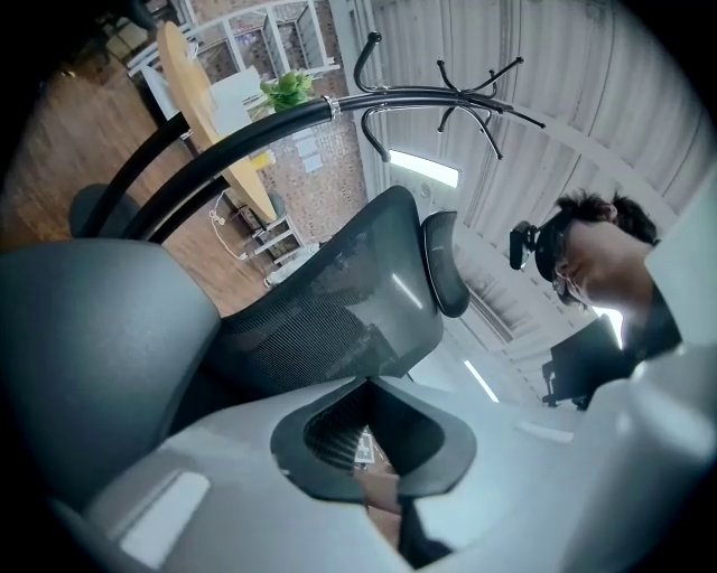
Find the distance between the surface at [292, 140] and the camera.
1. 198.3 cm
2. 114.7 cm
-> 1
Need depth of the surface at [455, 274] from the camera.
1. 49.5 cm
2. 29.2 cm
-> 1
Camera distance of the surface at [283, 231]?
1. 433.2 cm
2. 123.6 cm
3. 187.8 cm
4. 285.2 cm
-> 4
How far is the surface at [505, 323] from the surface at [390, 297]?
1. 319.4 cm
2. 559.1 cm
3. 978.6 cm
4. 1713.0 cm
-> 1
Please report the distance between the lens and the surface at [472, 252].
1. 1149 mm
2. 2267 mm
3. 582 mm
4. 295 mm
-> 2
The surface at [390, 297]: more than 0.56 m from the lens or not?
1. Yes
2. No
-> 2
